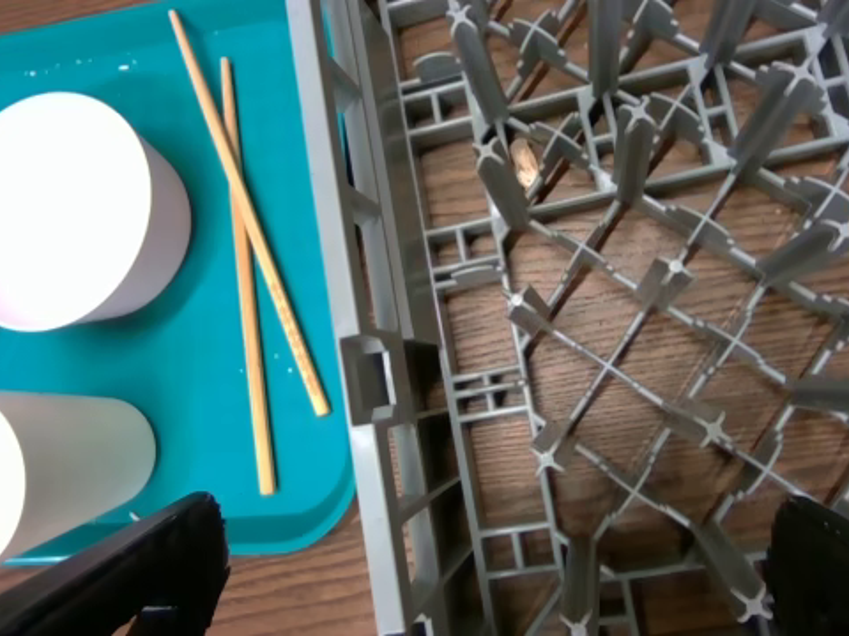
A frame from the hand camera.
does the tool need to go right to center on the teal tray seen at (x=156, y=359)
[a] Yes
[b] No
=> b
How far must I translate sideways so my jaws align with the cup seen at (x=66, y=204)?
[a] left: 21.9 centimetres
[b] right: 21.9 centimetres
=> a
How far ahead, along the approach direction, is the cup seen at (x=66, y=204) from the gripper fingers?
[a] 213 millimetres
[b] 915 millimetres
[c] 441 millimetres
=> a
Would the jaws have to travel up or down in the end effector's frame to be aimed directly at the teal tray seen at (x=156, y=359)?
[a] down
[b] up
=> a
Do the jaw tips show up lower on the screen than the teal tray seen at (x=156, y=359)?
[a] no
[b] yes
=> b
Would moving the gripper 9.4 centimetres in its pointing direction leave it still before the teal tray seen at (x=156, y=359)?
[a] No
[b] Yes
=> b
